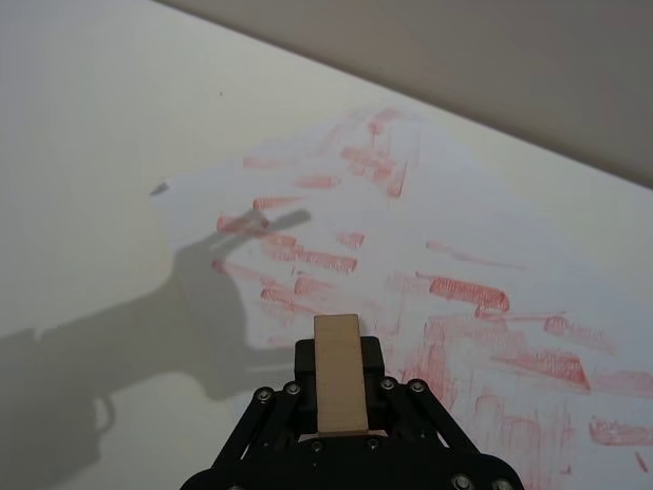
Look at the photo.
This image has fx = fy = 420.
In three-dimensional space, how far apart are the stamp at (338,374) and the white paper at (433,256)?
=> about 12cm
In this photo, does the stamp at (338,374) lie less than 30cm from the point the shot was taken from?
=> yes
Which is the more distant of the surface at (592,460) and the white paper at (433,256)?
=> the white paper at (433,256)
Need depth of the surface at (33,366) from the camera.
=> about 21cm
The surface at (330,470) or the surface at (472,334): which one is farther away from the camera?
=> the surface at (472,334)
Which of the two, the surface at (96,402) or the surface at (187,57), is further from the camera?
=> the surface at (187,57)
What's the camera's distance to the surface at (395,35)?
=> about 34cm
